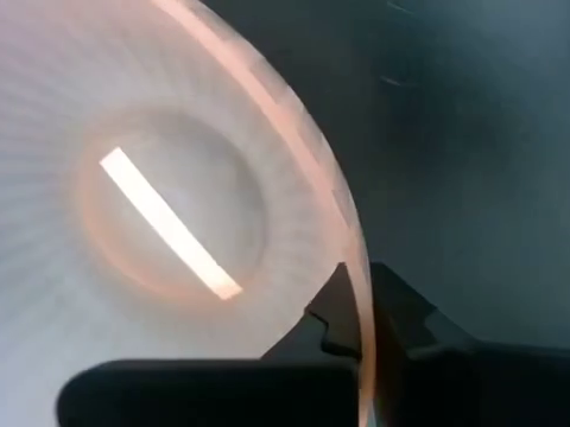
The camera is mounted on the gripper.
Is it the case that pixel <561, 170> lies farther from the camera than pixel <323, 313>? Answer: Yep.
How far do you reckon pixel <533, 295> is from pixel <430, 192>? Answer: 45 millimeters.
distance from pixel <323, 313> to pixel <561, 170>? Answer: 80 millimeters.
